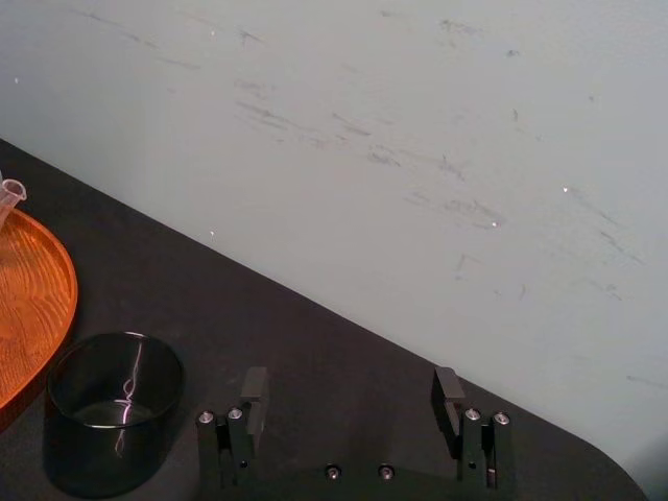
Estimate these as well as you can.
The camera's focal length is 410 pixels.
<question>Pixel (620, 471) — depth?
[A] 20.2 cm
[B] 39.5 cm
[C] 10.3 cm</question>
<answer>B</answer>
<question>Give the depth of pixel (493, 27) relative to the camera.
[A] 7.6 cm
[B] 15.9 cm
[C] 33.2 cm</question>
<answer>C</answer>
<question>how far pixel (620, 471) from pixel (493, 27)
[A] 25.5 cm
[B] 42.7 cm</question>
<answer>B</answer>
